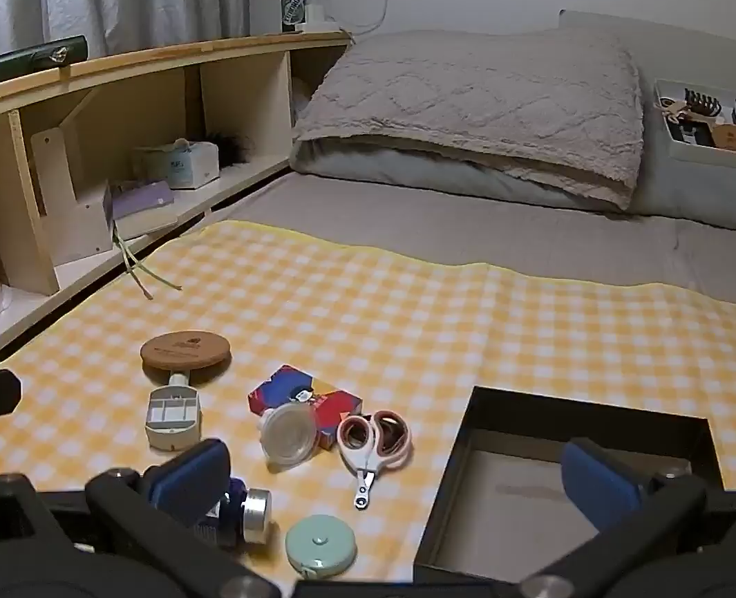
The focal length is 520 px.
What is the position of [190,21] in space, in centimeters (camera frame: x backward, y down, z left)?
(-109.9, -69.3, 45.2)

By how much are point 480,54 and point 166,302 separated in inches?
29.75

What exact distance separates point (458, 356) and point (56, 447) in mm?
402

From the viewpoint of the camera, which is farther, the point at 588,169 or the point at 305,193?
the point at 305,193

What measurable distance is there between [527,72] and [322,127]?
418 mm

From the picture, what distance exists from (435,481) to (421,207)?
61.8 cm

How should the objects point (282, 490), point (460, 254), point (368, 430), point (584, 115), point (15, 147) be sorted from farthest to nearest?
point (584, 115) > point (460, 254) > point (15, 147) > point (368, 430) > point (282, 490)

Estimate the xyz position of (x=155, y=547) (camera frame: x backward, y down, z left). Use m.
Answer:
(-0.068, 0.038, 0.033)

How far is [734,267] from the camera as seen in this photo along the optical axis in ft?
2.185

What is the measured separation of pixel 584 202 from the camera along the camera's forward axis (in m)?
0.882

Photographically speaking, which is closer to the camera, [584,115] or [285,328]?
[285,328]

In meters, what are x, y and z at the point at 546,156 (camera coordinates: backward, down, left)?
(-0.862, -0.258, -0.317)

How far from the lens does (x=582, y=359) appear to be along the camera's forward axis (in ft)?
1.626

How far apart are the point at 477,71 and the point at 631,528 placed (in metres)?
0.983

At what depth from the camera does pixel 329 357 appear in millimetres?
528

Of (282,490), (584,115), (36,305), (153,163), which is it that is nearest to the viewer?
(282,490)

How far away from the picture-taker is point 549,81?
2.841 feet

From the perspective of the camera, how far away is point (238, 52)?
0.882 m

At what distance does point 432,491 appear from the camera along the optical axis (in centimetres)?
36.7

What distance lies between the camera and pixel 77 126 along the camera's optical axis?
0.798 meters

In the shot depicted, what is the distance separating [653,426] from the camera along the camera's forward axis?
1.096ft

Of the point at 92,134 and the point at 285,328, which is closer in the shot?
the point at 285,328

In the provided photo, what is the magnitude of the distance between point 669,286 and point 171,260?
69.3 cm
